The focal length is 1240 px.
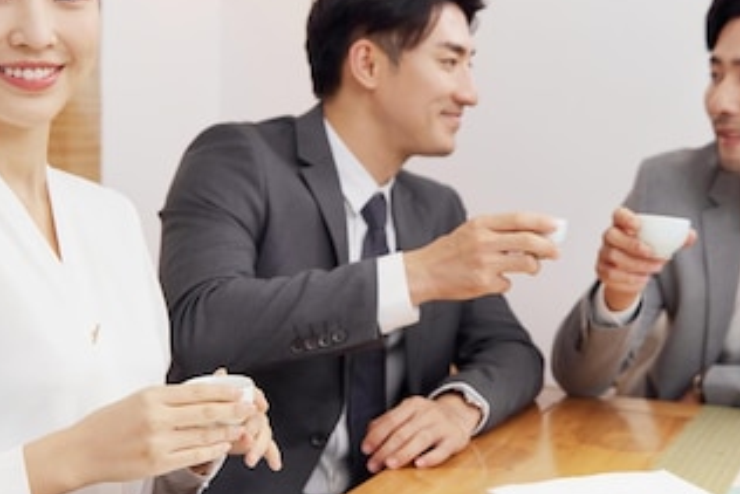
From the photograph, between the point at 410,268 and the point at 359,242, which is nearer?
the point at 410,268

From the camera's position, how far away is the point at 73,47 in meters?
1.31

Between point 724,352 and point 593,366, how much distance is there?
1.04 feet

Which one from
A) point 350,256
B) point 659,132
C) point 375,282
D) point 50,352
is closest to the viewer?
point 50,352

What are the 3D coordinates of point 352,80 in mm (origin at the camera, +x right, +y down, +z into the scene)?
(-31, -296, 2190)

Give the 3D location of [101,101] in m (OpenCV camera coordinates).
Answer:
(-0.65, -0.35, 3.00)

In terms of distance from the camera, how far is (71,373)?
1.25 meters

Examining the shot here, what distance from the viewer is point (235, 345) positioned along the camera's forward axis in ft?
5.91

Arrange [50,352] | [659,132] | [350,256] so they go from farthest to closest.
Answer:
1. [659,132]
2. [350,256]
3. [50,352]

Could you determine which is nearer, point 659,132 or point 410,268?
point 410,268

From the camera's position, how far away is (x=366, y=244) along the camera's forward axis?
2123mm

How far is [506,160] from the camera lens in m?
3.16

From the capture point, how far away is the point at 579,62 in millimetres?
3067

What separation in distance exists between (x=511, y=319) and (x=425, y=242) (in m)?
0.21

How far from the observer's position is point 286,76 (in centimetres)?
338

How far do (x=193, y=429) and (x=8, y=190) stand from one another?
35 centimetres

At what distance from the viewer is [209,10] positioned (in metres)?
3.39

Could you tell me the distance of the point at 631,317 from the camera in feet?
6.90

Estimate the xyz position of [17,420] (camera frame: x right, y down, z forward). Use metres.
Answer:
(-0.35, 0.17, 1.22)

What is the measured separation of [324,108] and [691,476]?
3.13ft

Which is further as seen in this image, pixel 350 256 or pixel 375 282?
pixel 350 256

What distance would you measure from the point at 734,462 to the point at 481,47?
168cm

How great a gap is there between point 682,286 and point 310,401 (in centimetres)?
76
